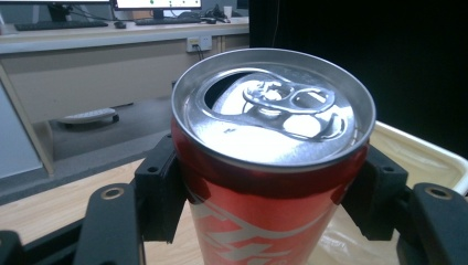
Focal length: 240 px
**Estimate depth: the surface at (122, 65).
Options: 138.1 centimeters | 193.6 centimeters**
138.1 centimeters

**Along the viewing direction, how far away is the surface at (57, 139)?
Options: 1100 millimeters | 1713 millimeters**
1713 millimeters

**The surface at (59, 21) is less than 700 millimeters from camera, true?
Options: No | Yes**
No

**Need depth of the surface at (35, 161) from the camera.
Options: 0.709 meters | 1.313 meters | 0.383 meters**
1.313 meters

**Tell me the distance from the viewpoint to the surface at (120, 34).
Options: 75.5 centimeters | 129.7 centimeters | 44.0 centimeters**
129.7 centimeters

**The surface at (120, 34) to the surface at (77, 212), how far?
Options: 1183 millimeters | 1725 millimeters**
1183 millimeters

